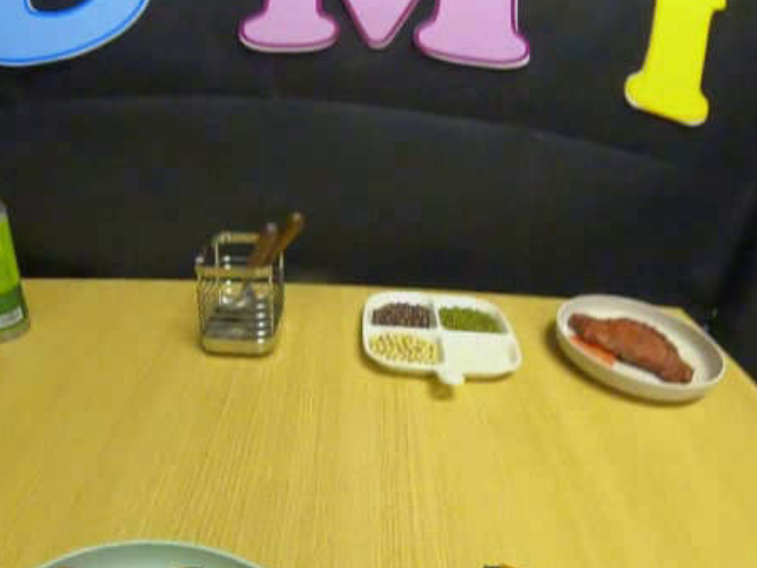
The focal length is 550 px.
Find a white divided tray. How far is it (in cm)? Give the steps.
Position in the image: (479, 354)
Edge pixels: (362, 328), (516, 341)
Apparent span = √((516 − 362)² + (341 − 328)²) = 155 px
True span ≈ 15.9 cm
Depth = focal length × true span / apparent span = 550 × 15.9 / 155 = 56.4 cm
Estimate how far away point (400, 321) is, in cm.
57.2
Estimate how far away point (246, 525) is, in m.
0.343
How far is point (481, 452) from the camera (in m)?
0.418
